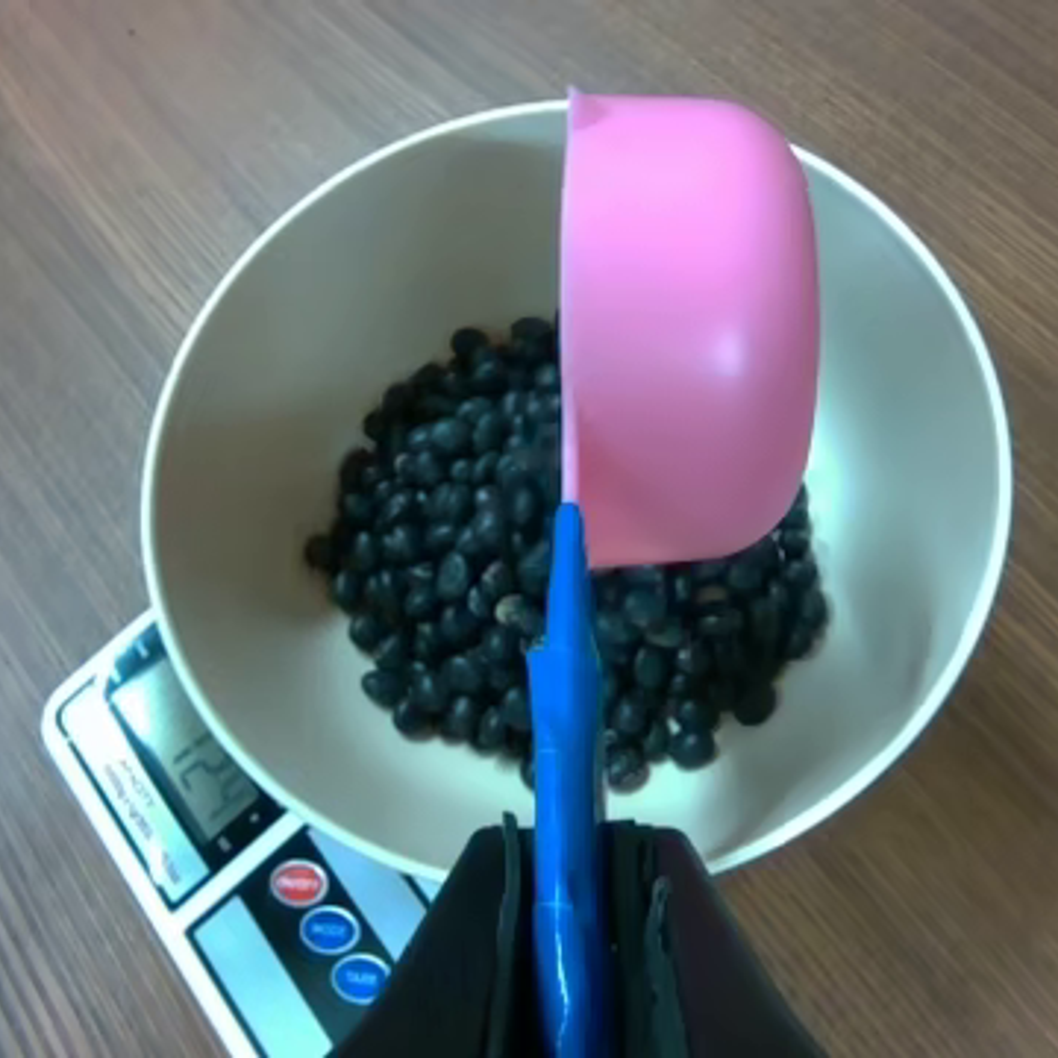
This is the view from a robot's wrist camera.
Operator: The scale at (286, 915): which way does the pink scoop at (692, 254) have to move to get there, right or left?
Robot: Left
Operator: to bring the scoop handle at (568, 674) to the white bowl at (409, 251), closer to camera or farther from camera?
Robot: Farther
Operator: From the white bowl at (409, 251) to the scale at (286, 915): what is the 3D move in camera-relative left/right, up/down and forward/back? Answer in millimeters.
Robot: 32 mm to the left / 165 mm down / 7 mm forward
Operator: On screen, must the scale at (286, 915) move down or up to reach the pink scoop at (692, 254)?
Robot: Up
